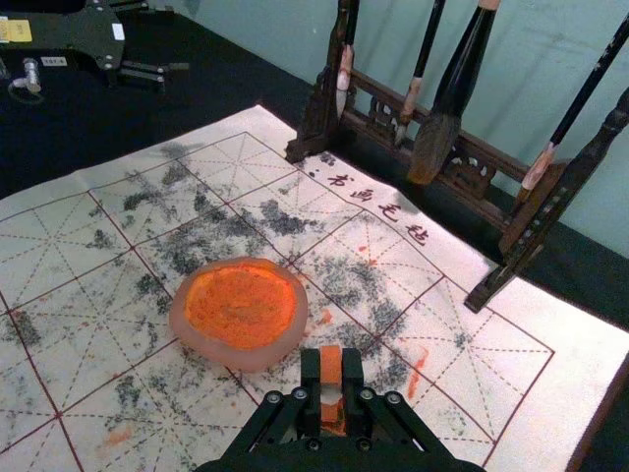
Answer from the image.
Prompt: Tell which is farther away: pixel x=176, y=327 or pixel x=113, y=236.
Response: Pixel x=113, y=236.

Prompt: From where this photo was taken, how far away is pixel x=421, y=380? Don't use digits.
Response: Eleven inches.

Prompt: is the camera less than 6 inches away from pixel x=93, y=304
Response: No.

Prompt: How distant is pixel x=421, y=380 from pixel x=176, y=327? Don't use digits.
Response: Seven inches.

